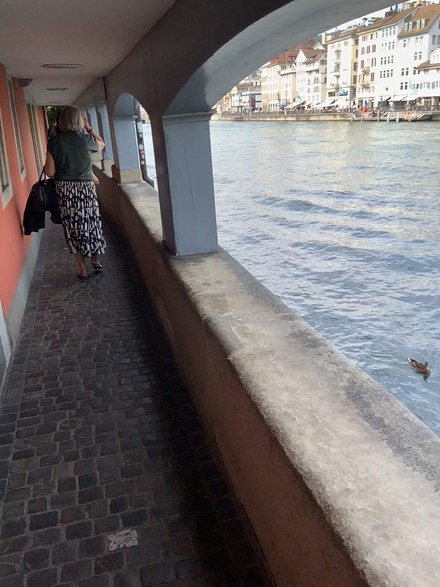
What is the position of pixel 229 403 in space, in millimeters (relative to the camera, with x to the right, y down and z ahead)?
(39, 453, 1900)

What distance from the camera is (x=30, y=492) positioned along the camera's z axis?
81.3 inches

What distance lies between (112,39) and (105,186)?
6.74 feet

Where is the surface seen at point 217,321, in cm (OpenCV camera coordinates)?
(-1, 15, 218)

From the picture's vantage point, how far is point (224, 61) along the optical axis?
72.8 inches

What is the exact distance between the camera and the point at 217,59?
1.84 meters

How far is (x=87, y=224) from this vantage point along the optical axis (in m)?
4.83

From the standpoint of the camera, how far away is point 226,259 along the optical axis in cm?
303

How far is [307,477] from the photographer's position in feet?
4.03

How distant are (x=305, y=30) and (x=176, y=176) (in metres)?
1.68

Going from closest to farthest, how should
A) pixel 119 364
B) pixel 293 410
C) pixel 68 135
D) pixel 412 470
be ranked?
pixel 412 470, pixel 293 410, pixel 119 364, pixel 68 135

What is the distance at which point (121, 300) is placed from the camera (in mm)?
4285

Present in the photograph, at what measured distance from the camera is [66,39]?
301cm

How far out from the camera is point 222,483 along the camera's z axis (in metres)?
2.07

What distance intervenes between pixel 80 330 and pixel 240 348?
2113 millimetres

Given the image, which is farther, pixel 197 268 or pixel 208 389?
pixel 197 268

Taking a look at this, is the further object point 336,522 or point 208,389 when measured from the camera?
point 208,389

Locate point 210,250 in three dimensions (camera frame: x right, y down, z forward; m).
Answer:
(-0.05, -0.24, 3.17)

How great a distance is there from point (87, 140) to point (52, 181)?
513mm

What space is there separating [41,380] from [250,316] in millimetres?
1518

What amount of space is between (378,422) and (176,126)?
2.16m

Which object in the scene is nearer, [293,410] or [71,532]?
[293,410]

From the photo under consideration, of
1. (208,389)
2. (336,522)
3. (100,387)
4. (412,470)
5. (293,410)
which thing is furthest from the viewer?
(100,387)
